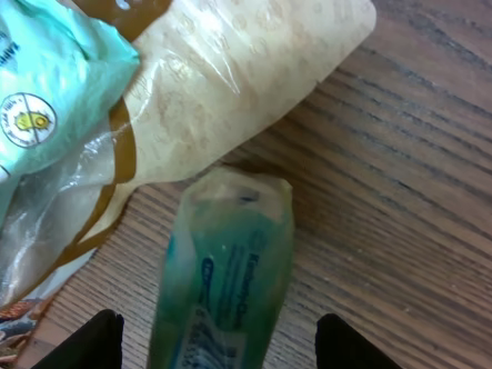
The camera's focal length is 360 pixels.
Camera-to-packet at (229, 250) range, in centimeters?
7.4cm.
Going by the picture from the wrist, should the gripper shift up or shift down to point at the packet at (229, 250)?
Up.
